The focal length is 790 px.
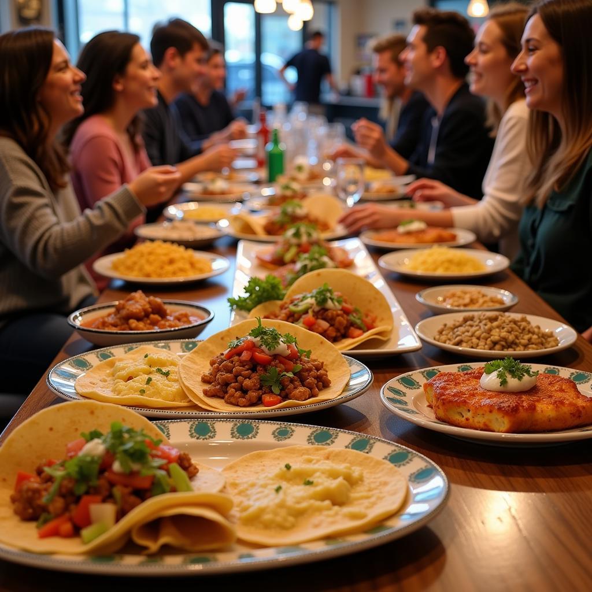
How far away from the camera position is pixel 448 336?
1.87 metres

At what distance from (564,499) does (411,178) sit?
3629 mm

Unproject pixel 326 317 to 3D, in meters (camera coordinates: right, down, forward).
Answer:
(0.07, 0.05, 1.87)

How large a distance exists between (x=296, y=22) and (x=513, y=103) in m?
11.4

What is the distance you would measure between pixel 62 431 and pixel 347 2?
1862cm

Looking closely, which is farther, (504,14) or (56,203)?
(504,14)

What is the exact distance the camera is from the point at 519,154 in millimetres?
3275

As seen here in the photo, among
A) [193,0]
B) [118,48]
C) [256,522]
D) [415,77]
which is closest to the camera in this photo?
[256,522]

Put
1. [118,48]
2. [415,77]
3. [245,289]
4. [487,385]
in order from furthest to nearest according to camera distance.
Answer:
[415,77] → [118,48] → [245,289] → [487,385]

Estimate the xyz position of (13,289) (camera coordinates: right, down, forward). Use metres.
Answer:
(-0.99, -0.02, 2.76)

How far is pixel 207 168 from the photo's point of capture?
4.71m

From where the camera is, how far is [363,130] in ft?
15.5

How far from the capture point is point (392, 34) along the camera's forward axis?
264 inches

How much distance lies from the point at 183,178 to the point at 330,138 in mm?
1781

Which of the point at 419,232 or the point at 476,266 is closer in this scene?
the point at 476,266

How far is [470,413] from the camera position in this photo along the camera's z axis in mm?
1364

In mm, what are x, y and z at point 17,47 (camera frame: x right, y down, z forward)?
(-998, -890, 2826)

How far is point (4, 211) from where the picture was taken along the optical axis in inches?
103

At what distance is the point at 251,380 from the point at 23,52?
1.92 m

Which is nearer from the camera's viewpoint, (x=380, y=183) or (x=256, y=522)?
(x=256, y=522)

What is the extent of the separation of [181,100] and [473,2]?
4.06 m

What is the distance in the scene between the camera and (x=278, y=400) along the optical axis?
146cm

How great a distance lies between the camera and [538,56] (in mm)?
2650
